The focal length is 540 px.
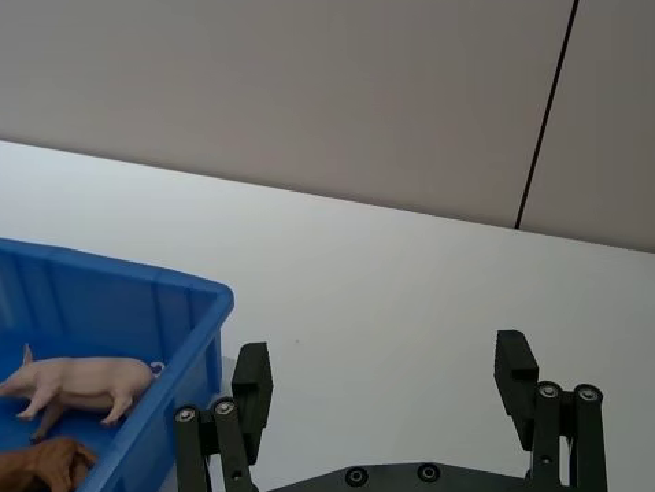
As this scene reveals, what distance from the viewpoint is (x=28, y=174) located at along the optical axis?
1.904ft

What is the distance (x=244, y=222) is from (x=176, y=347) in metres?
0.18

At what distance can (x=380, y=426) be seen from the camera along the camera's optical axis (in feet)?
1.14

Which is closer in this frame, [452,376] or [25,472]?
[25,472]

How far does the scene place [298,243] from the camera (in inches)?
19.73

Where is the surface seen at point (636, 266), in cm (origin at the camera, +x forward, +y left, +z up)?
(48.3, -28.8, -2.0)

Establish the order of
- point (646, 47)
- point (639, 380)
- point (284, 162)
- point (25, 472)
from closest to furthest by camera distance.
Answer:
1. point (25, 472)
2. point (639, 380)
3. point (646, 47)
4. point (284, 162)

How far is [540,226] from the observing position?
0.53 meters

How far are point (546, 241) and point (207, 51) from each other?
0.38 meters

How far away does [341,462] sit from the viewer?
327mm

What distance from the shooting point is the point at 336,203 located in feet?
1.83

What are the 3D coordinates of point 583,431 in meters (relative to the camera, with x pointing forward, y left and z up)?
(0.137, -0.066, -0.048)

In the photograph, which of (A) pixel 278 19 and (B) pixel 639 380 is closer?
(B) pixel 639 380

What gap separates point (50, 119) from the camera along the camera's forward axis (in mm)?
627

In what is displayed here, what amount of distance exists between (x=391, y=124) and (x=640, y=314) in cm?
28.0

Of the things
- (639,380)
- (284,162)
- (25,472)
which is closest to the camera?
(25,472)

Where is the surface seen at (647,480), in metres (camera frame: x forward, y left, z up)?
(0.319, -0.194, -0.142)

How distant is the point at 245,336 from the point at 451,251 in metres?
0.20

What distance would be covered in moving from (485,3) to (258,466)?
392 millimetres

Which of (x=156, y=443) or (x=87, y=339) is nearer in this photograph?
(x=156, y=443)

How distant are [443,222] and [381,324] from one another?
15.8 centimetres

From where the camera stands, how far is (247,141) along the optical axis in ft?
1.89

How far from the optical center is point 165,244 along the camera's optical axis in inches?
19.36
